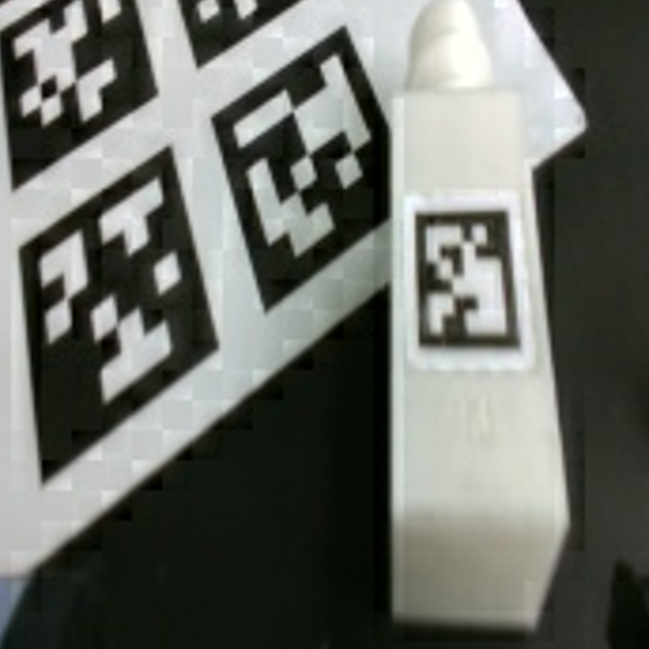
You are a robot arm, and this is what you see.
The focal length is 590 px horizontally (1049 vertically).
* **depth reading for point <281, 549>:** 14 centimetres
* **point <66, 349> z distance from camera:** 16 centimetres
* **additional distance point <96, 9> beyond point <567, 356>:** 6 centimetres
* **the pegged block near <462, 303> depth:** 12 centimetres
